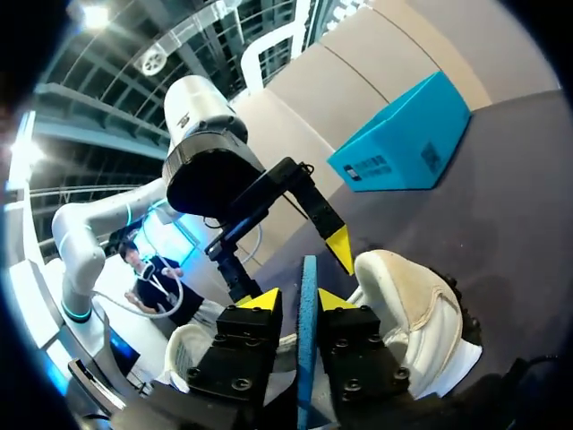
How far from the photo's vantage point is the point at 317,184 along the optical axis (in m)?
1.647

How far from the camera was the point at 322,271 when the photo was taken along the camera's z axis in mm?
379

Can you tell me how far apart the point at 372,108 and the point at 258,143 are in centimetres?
115.2

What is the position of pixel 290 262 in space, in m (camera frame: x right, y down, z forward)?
(-0.027, 0.132, 0.578)

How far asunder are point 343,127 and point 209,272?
200.8 cm

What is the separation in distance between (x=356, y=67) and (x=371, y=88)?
263mm

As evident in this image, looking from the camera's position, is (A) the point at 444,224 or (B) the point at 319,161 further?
(B) the point at 319,161

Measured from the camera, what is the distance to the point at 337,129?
168.5 centimetres

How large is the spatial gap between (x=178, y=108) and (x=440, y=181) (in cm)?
42.0

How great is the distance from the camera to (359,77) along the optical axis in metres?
1.392

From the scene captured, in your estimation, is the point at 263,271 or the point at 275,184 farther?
the point at 263,271

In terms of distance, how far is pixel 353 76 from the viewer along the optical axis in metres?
1.402

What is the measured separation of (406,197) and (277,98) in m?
1.847

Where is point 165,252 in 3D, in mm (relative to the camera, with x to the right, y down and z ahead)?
(-1418, 335, 1612)

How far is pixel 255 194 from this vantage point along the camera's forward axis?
6.48 inches

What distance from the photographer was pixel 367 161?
0.387m

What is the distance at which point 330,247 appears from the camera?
0.467 ft

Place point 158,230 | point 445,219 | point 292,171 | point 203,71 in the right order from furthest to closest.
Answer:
point 203,71 > point 158,230 > point 445,219 > point 292,171

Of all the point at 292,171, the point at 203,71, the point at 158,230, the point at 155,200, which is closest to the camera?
the point at 292,171

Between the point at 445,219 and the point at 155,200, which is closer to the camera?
the point at 445,219

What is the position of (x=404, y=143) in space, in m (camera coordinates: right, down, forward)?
(0.169, -0.123, 0.251)

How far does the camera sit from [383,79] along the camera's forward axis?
1327 mm

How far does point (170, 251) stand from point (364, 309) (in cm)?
209.3
